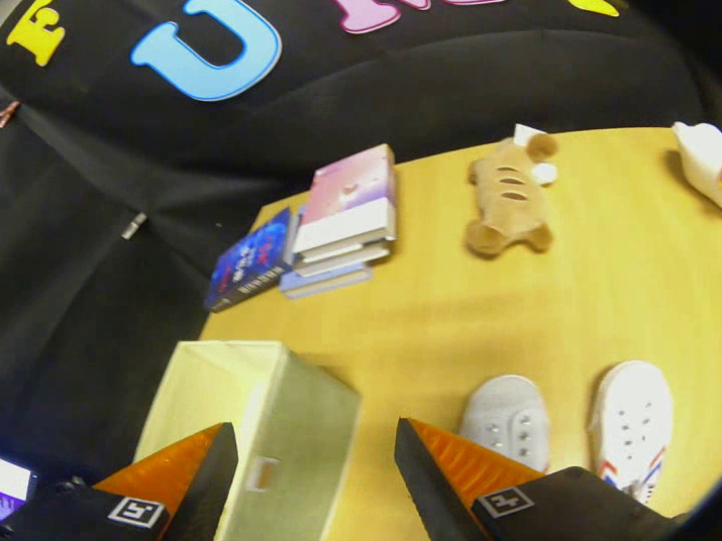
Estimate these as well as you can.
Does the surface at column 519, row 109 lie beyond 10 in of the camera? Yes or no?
yes
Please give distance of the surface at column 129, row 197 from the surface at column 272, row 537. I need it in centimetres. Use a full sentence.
The Euclidean distance from the surface at column 129, row 197 to the surface at column 272, row 537 measures 119.6 cm.
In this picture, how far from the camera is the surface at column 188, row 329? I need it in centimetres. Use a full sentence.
The surface at column 188, row 329 sits 99.9 cm from the camera.
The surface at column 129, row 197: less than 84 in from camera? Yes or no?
yes
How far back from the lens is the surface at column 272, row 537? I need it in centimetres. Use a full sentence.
Looking through the camera, the surface at column 272, row 537 is about 20.8 cm away.
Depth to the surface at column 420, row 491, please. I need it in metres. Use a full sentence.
The surface at column 420, row 491 has a depth from the camera of 0.096 m.
